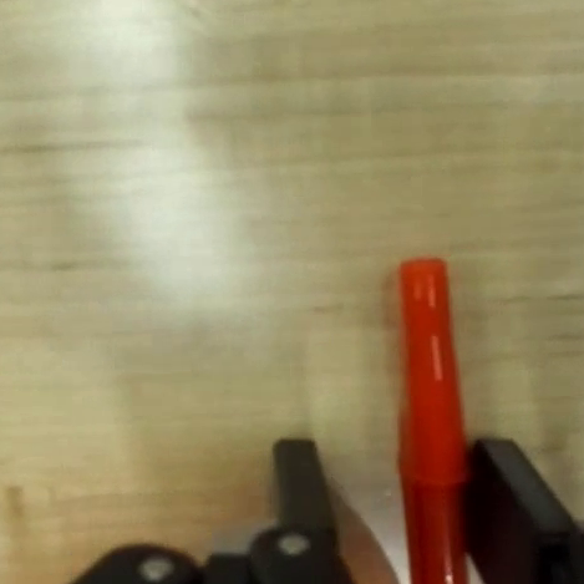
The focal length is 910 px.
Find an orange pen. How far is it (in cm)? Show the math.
Pixel: (431, 392)
Edges: (402, 488), (463, 485)
Size in pixels = √((463 − 402)² + (488 − 485)²) = 61 px
Physical size ≈ 1.1 cm
Distance = focal length × physical size ÷ size in pixels = 910 × 1.1 ÷ 61 = 16.4 cm
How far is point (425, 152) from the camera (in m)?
0.15
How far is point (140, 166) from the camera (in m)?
0.15
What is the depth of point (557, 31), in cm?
14.3
